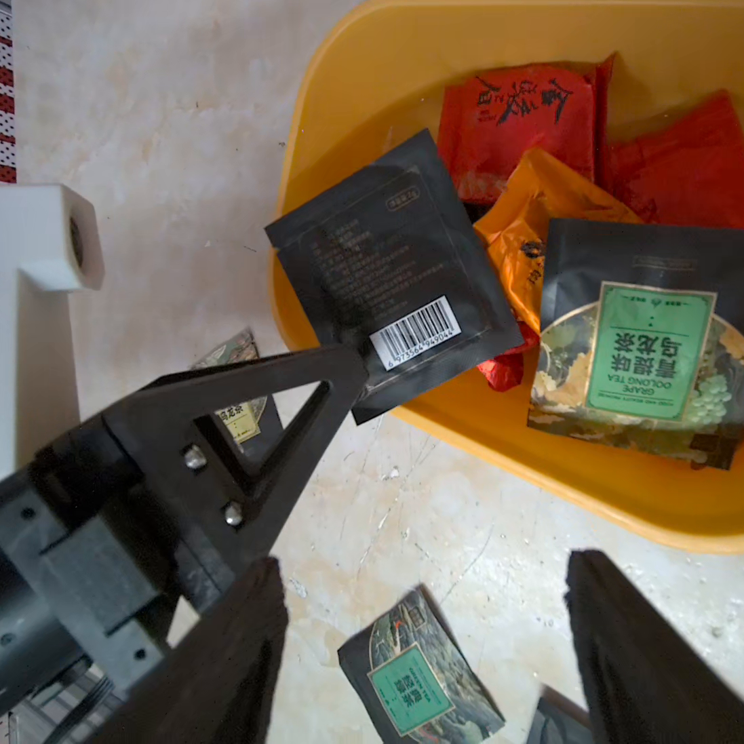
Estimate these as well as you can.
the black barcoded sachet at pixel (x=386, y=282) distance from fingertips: 12.2 centimeters
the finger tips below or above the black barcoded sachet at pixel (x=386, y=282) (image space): below
